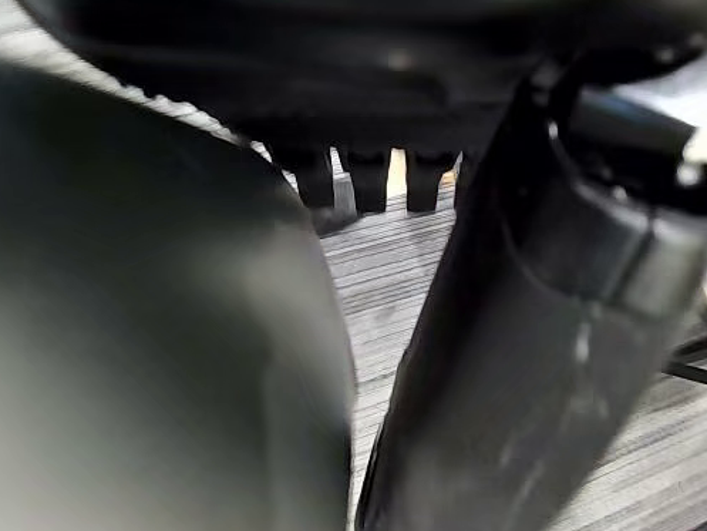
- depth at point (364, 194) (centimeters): 18.7
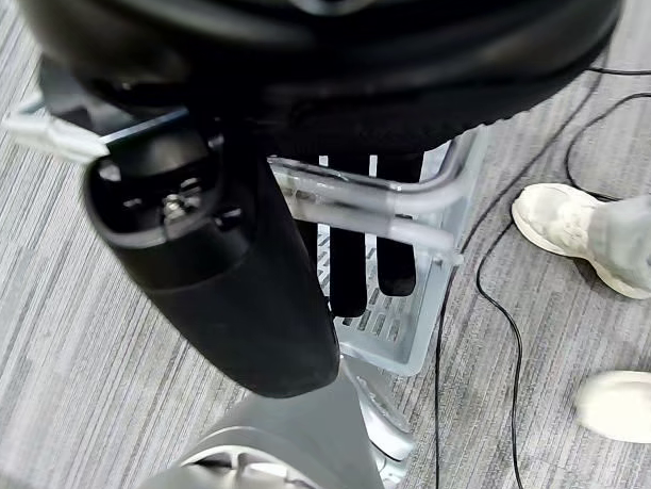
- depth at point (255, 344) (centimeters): 7.0
